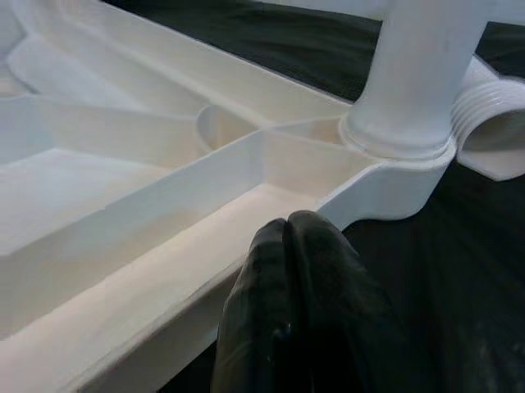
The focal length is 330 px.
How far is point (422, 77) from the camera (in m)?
0.133
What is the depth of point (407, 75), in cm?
13.5
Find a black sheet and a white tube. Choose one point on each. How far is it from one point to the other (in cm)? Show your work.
Black sheet: pixel (447, 264), depth ≈ 15.1 cm
White tube: pixel (399, 118), depth ≈ 14.6 cm
Gap across the image ≈ 6.9 cm
Depth gap = 15.1 - 14.6 = 0.5 cm
Total distance = sqrt(gap across the image^2 + depth gap^2) = sqrt(6.9^2 + 0.5^2) = 6.9 cm
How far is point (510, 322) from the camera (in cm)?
12.9
